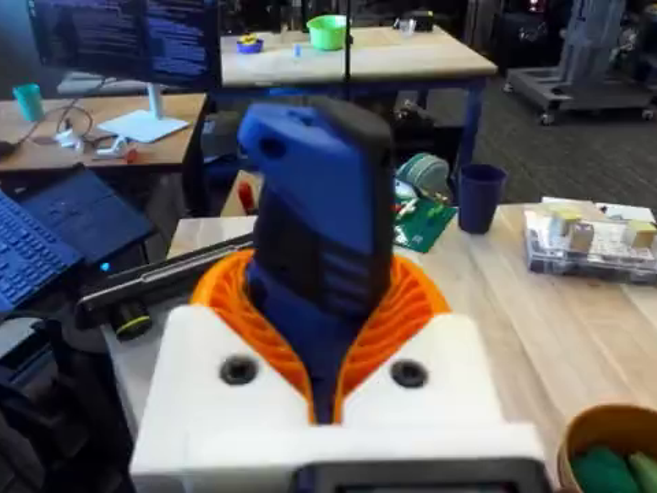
How far away from the viewer does the bucket at 638,445 sit? A rough figure will do.
Answer:
Approximately 0.5 m
Which is further off, the surface at 282,92 or the surface at 576,99?
Answer:
The surface at 576,99
Of the surface at 0,66 and the surface at 40,108, which lies nearer to the camera?
Answer:
The surface at 40,108
How much extra distance from the camera does the surface at 539,181 have compared with the surface at 193,167? A rough figure will do.
Answer:
Approximately 1.3 m
